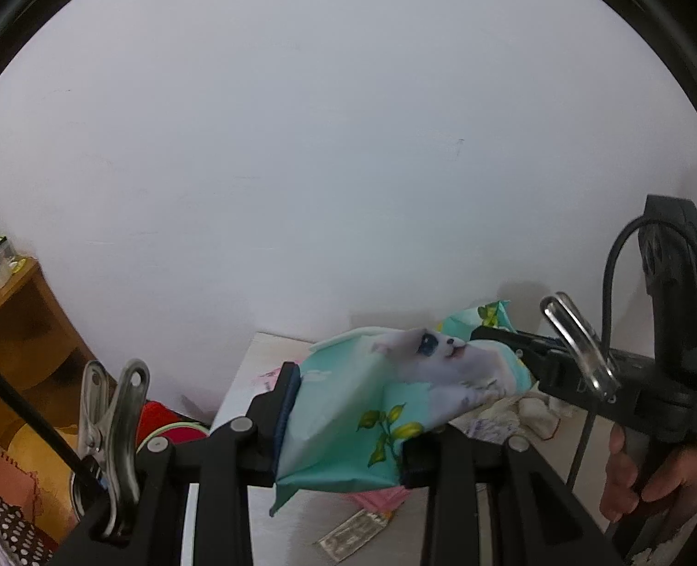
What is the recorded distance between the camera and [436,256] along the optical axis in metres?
0.292

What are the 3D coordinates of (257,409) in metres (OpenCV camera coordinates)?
(-0.030, 0.042, 0.085)

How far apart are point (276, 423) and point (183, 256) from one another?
338mm

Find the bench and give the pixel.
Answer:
(291, 536)

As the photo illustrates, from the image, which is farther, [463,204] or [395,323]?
[395,323]

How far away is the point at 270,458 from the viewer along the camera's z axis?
0.067 metres

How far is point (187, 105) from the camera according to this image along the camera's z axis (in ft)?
0.701

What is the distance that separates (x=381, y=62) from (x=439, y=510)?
0.277 meters

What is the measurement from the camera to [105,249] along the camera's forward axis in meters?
0.351

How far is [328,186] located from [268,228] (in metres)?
0.083

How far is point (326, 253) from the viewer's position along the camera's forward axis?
30.8 centimetres

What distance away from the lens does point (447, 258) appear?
0.291m

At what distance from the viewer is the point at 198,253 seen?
330mm

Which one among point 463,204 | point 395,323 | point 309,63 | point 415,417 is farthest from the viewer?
point 395,323

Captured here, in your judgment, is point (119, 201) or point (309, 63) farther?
point (119, 201)

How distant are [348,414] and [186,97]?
0.312 meters

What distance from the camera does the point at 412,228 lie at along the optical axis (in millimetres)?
277

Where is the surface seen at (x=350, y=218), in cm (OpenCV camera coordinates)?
(0.2, -6.4, 27.9)
